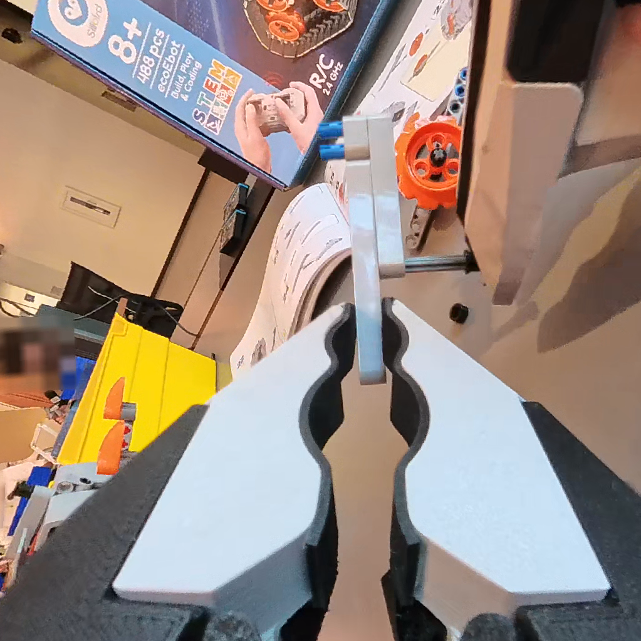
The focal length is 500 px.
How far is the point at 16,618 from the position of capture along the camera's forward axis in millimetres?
64

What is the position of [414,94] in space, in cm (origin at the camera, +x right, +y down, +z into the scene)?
(5.9, -13.2, 30.5)

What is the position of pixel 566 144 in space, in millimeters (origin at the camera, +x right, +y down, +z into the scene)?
(50, -35, 99)

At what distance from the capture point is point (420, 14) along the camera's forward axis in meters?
0.348

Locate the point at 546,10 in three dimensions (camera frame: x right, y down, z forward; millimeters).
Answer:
(38, -50, 82)

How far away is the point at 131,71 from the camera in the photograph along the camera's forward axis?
1.368 feet

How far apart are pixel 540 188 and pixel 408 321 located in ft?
0.135

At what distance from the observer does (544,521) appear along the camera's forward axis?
68 millimetres

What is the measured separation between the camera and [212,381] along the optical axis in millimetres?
504

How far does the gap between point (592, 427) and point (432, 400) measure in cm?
6.8

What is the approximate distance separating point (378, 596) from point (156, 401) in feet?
0.981

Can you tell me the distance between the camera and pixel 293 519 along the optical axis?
7.2cm

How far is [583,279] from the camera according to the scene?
152 mm

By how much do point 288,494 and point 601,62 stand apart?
100 mm

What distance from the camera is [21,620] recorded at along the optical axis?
63mm

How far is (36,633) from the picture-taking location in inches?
2.43
